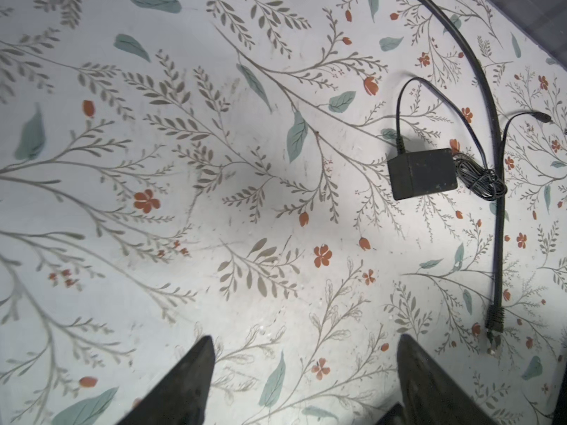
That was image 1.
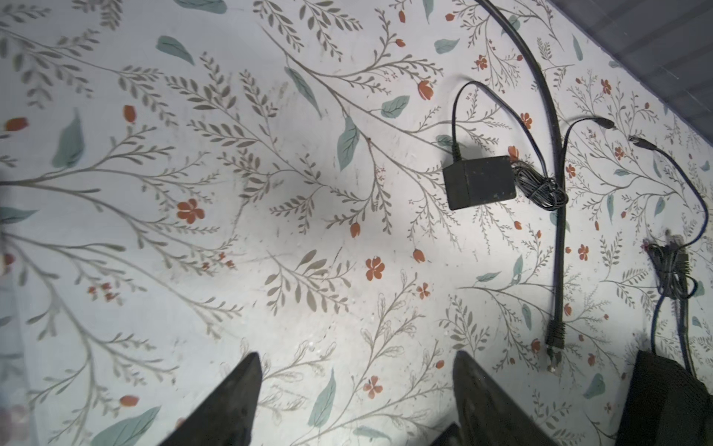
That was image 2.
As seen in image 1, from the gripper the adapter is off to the right.
